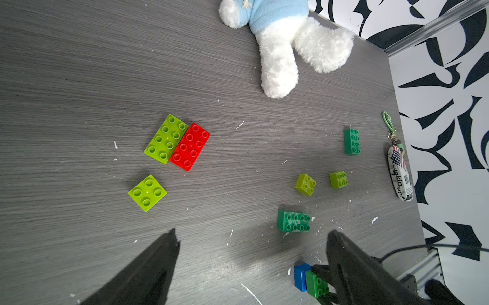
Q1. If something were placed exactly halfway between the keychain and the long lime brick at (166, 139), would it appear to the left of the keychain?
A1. yes

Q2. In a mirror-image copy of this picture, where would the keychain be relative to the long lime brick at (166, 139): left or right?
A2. left

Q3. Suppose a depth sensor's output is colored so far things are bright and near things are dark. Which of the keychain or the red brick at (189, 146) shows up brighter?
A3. the keychain

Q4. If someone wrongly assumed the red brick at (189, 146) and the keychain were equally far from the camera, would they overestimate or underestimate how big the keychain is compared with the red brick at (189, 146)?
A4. underestimate

